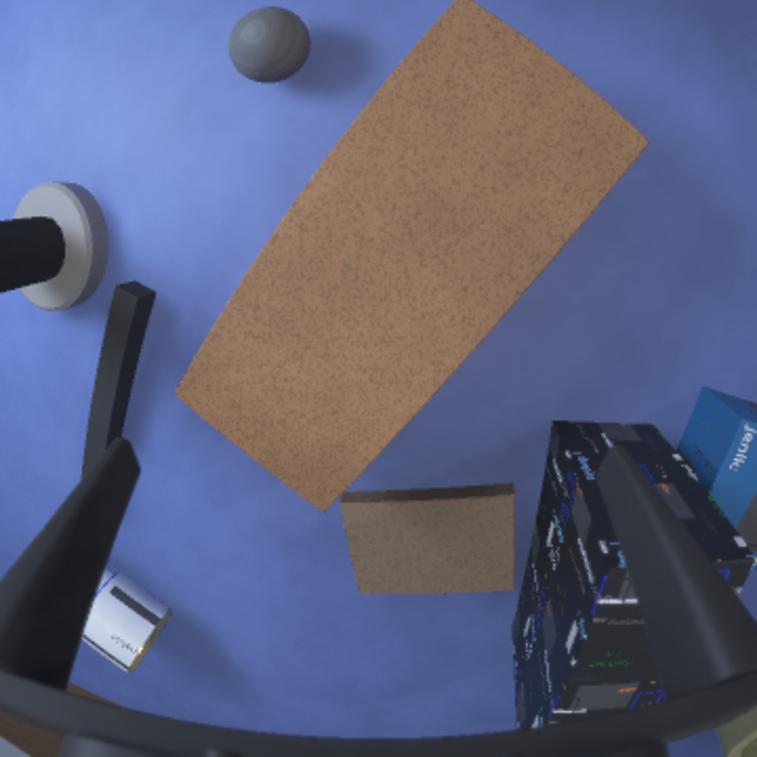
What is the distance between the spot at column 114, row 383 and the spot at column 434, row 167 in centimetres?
24.0
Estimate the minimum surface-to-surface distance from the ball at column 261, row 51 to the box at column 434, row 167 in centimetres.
5.7
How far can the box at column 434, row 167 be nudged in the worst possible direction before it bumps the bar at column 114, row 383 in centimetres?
6.4
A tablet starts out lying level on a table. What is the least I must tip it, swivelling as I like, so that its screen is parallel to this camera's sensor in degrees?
21
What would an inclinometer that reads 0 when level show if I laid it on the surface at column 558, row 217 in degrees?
0
